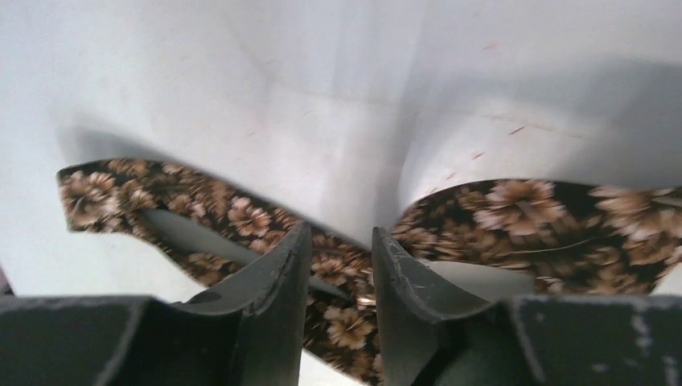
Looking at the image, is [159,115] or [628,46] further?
[159,115]

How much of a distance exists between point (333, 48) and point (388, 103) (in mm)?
34

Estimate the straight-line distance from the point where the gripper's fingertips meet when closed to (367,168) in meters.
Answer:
0.04

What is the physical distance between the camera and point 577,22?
12.6 cm

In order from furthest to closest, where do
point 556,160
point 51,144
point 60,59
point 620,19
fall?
point 51,144 > point 60,59 > point 556,160 > point 620,19

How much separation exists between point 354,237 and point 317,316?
52 mm

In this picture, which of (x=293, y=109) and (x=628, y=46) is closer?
(x=628, y=46)

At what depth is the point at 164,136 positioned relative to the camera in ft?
0.64

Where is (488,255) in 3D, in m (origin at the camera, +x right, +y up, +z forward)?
(0.069, -0.029, 0.163)

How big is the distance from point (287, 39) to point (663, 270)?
0.19 metres

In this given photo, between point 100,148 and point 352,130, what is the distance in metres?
0.16

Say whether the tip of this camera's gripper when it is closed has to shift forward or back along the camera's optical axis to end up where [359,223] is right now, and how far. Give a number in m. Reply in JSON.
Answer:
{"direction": "forward", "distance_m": 0.043}

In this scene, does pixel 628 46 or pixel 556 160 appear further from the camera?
pixel 556 160

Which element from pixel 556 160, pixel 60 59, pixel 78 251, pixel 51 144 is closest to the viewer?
pixel 556 160

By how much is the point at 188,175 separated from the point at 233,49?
0.08 meters

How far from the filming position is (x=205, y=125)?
18.6 centimetres

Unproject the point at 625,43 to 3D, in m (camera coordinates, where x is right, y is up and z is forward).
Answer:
(0.103, 0.055, 0.125)

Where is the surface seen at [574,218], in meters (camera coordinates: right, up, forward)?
(0.098, -0.010, 0.146)

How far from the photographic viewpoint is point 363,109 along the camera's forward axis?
6.33 inches

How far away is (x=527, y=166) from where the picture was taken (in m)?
0.15

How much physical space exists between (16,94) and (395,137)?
22.9 centimetres

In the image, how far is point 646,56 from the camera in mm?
125

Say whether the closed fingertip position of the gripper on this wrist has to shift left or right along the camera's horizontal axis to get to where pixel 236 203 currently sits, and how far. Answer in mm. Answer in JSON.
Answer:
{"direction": "left", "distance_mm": 59}

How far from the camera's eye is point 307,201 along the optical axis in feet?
0.64

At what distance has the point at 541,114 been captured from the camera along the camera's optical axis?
0.14 m

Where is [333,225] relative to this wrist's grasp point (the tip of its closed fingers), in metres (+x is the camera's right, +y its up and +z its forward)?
(-0.003, 0.000, 0.049)

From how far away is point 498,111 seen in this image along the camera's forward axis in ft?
0.48
